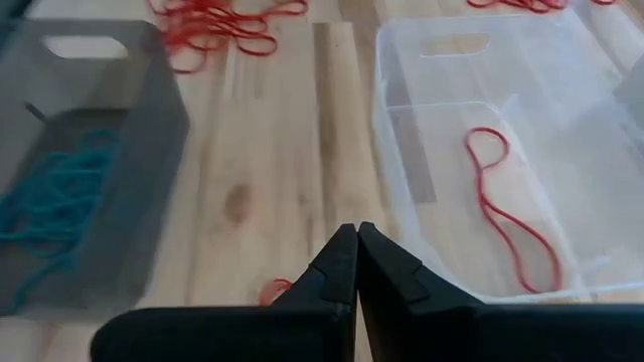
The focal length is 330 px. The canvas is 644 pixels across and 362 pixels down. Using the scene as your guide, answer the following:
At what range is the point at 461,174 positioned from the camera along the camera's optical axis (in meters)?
0.263

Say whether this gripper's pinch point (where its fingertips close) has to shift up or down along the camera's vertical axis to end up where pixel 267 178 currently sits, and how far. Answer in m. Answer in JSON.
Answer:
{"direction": "up", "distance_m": 0.021}

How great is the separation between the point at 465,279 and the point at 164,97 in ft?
0.793

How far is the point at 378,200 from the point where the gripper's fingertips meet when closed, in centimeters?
14.3

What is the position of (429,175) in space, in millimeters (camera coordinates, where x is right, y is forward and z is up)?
(81, 262, 5)

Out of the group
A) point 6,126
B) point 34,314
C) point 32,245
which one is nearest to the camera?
point 34,314

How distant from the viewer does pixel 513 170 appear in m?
0.265

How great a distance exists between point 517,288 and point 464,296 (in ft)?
0.629

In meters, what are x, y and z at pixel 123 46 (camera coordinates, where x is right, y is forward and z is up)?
(-0.161, 0.254, 0.106)

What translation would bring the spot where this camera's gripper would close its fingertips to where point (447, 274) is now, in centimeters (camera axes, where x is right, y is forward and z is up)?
(7.0, 11.2, -4.4)

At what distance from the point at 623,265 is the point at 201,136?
1.091 feet

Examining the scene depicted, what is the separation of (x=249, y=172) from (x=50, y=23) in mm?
170

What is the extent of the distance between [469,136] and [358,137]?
0.096 meters

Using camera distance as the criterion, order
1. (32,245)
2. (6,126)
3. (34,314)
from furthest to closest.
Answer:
1. (6,126)
2. (32,245)
3. (34,314)

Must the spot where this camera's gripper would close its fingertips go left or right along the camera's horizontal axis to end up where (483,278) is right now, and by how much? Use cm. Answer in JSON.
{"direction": "right", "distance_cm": 9.4}

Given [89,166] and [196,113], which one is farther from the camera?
[196,113]

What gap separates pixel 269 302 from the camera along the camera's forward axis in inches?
8.26

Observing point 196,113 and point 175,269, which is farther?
point 196,113

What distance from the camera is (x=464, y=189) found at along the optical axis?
0.255 metres

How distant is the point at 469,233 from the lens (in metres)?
0.236

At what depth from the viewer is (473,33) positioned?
0.358m

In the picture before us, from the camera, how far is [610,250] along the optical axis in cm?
23.2

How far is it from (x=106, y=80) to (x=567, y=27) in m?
0.471

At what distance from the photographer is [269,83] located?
1.019 feet

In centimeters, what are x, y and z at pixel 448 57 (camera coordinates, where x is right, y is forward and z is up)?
(12.4, 33.6, 12.8)

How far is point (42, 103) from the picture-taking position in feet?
0.879

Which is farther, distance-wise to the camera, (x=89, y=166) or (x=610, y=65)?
(x=610, y=65)
